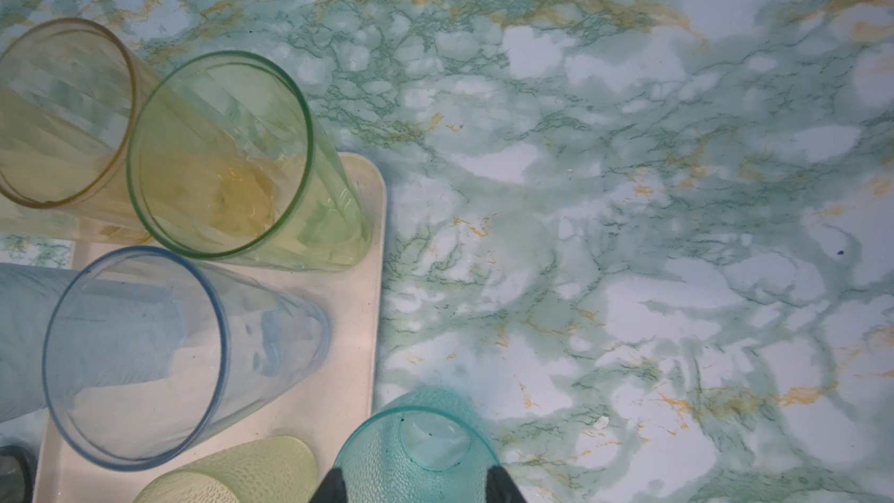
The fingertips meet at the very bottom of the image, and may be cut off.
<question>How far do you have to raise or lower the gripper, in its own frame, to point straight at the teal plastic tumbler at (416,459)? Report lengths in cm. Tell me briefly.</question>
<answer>The gripper should go 13.3 cm down.</answer>
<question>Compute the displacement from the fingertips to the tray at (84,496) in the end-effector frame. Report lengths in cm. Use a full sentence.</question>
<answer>In gripper coordinates, the offset from the fingertips to the tray is 26.4 cm to the left, 18.6 cm down and 12.3 cm forward.</answer>
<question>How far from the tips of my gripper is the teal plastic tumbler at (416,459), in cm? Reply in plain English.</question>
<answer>Straight-line range from the fingertips to the teal plastic tumbler at (416,459): 17.7 cm.</answer>
